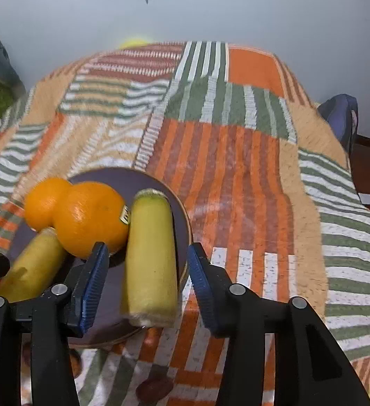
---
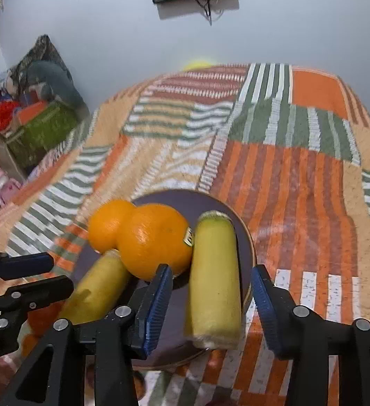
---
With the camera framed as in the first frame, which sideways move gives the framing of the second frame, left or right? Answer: left
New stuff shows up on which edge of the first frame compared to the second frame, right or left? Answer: right
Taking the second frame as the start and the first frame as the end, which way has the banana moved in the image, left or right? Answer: left
